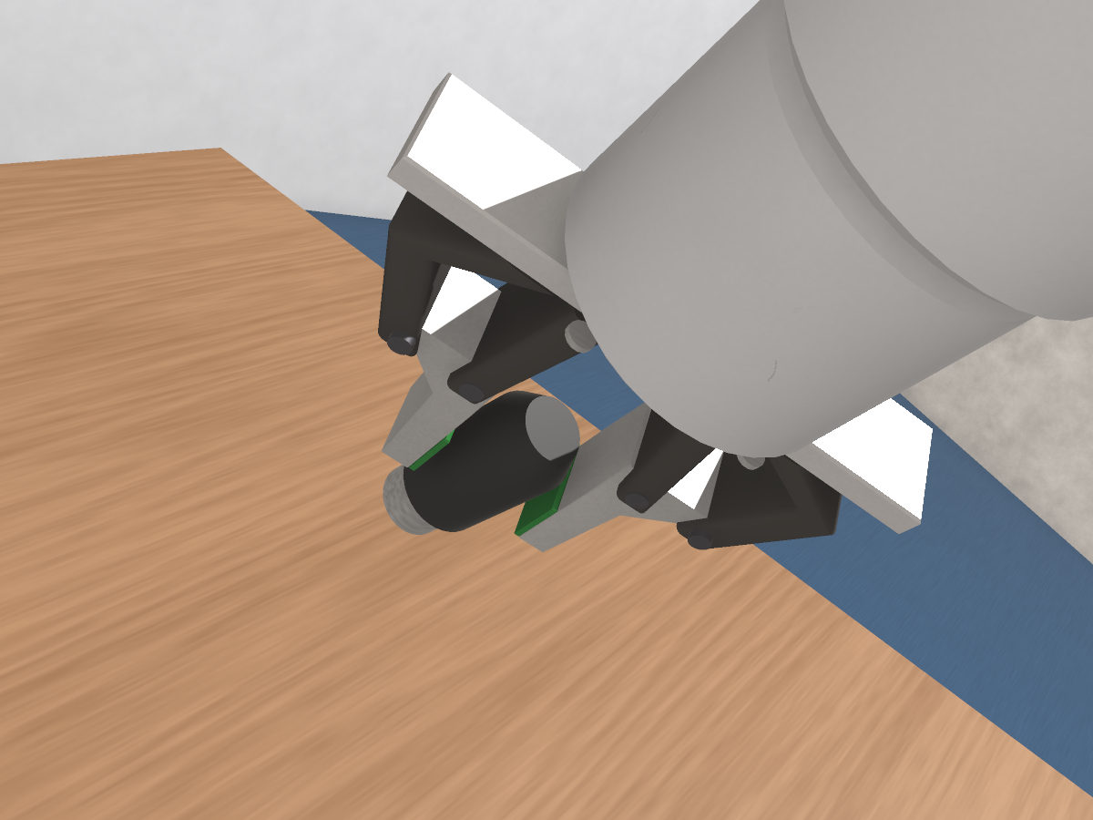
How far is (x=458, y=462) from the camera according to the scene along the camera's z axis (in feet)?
0.83

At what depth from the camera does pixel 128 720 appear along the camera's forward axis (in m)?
0.32

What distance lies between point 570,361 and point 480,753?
81.81 inches

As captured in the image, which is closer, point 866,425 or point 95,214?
point 866,425

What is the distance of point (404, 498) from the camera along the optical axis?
27.1 centimetres

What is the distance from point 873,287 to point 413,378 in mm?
372

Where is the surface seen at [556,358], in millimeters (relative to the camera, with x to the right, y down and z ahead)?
(2, -8, 215)

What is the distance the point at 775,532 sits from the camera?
0.774 ft

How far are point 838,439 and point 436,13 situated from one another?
90.06 inches

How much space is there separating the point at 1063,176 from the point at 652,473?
0.11m

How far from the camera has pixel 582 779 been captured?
0.37 metres

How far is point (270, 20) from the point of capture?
7.245 ft

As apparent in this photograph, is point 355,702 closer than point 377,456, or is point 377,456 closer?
point 355,702

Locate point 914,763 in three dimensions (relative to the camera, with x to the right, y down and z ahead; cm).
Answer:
(12.6, 12.1, 44.7)

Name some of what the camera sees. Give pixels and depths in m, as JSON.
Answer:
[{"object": "plug", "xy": [486, 466], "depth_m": 0.249}]

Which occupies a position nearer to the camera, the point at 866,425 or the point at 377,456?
the point at 866,425

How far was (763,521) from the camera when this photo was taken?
0.23 m

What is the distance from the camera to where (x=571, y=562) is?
46.1 centimetres
